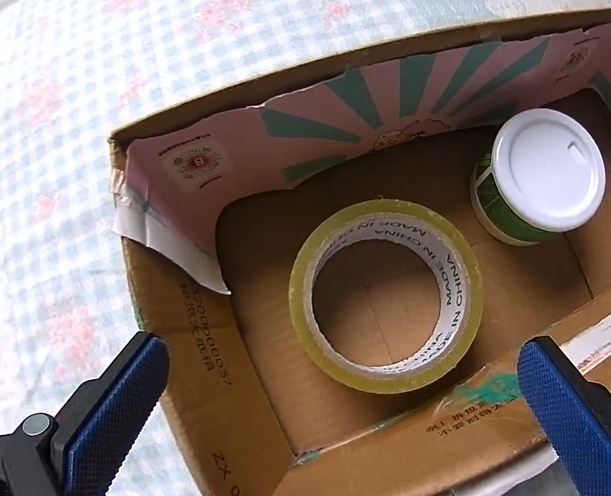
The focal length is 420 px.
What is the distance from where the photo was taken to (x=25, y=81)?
29.1 cm

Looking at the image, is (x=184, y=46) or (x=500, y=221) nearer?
(x=500, y=221)

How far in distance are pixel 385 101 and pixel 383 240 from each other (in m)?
0.077

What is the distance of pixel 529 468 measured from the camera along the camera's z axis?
0.362 ft

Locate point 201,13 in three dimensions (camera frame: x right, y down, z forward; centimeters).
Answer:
(-8.5, -18.2, 28.1)

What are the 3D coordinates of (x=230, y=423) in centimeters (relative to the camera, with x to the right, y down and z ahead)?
(-3.4, 7.7, 17.0)

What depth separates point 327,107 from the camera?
18.6 centimetres

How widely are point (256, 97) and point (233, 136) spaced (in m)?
0.024

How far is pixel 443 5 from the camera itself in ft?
0.861

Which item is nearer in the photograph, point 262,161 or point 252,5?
point 262,161

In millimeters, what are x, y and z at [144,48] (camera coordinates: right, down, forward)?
(-129, -152, 279)

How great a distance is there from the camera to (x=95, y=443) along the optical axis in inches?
2.96

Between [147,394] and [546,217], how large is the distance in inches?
7.30

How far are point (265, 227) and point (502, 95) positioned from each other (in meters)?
0.161

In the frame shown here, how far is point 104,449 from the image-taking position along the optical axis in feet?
0.257

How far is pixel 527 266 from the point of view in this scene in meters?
0.224

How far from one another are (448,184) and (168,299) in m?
0.169

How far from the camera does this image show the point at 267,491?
160 millimetres

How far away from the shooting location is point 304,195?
24.3cm

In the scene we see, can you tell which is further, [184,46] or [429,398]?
[184,46]

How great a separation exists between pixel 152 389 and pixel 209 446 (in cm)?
5.6
